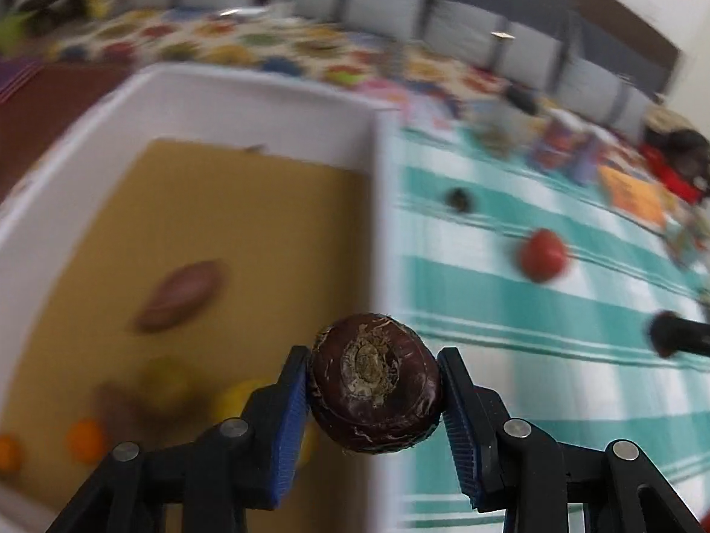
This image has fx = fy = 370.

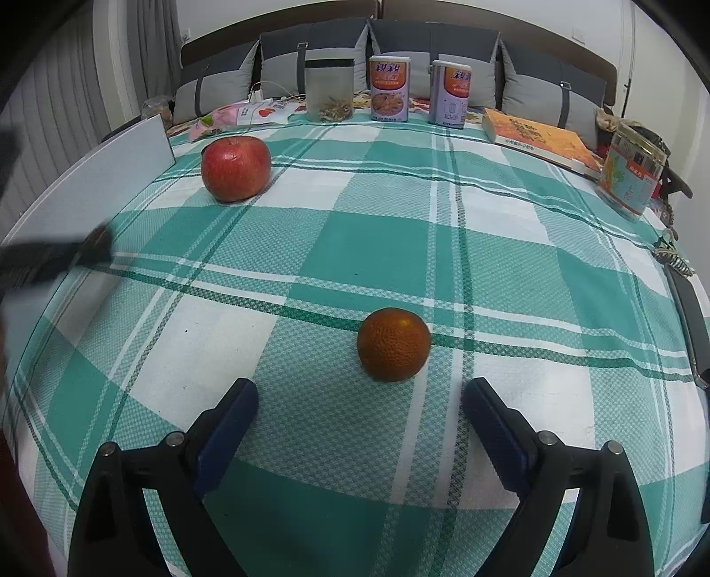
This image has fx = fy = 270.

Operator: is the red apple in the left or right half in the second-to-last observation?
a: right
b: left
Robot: a
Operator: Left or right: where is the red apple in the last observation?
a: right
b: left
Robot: b
